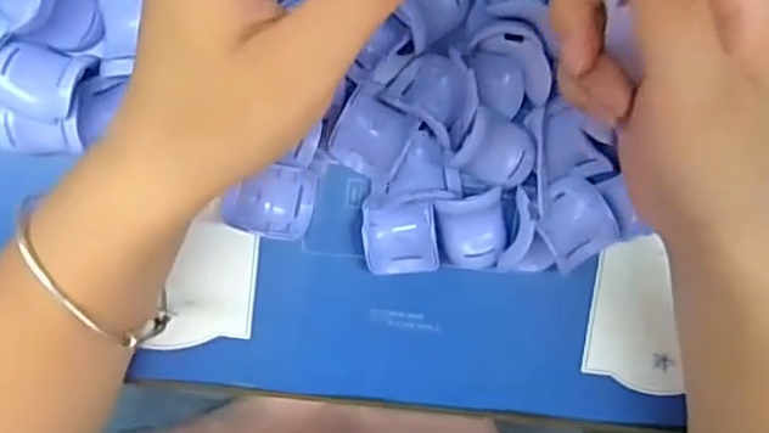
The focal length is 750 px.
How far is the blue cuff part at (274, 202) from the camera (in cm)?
31.6
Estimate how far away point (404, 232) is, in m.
0.312
